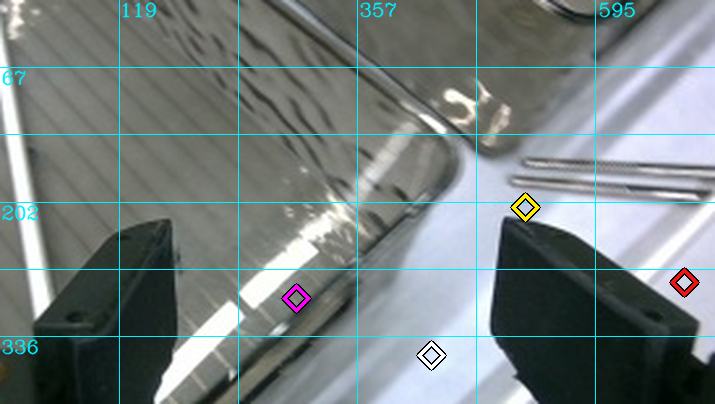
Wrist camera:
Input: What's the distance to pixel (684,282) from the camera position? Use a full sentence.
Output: Seen from the camera, pixel (684,282) lies at a depth of 20.7 cm.
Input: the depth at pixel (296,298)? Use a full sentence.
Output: In camera coordinates, pixel (296,298) has a depth of 19.1 cm.
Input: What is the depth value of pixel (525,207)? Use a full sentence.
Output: From the look of it, pixel (525,207) is 21.4 cm from the camera.
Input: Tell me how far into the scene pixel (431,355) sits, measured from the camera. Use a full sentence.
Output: Pixel (431,355) sits 18.9 cm from the camera.
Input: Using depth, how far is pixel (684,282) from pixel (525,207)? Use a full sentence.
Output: The straight-line distance between pixel (684,282) and pixel (525,207) is 5.8 cm.
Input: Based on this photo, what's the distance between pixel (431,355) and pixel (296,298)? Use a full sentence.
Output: As the crow flies, pixel (431,355) to pixel (296,298) is 4.9 cm.
